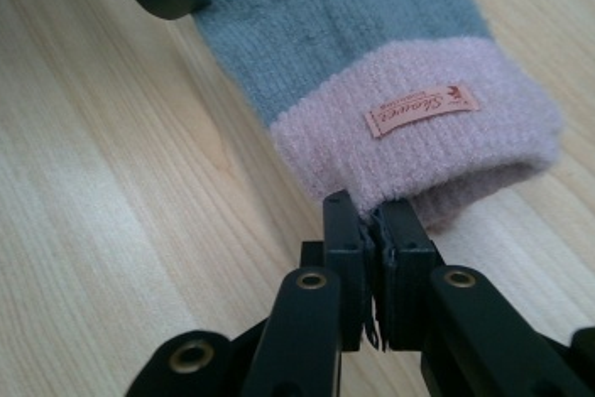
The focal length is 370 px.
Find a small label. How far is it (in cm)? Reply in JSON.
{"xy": [421, 110], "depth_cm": 11.3}
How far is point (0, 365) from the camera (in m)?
0.122
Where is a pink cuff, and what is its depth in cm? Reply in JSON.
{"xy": [413, 144], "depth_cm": 9.3}
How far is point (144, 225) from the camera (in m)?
0.137
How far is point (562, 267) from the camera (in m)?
0.143
